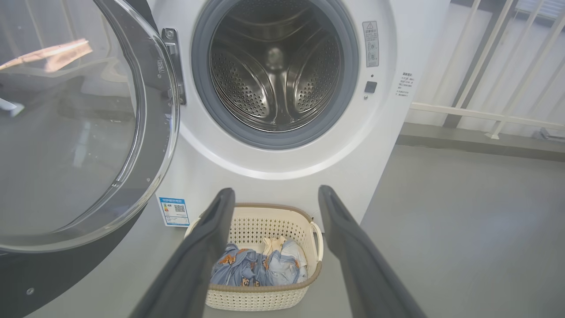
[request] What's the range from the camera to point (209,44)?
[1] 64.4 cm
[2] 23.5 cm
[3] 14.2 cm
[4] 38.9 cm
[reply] [4]
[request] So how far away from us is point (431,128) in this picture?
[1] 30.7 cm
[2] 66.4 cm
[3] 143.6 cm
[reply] [3]
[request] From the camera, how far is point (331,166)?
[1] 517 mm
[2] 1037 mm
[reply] [1]
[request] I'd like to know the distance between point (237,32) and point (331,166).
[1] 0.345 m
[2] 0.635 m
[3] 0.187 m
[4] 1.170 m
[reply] [1]
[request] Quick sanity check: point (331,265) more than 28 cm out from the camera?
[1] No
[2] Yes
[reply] [2]
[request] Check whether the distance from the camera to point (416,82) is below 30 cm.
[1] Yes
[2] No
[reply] [2]
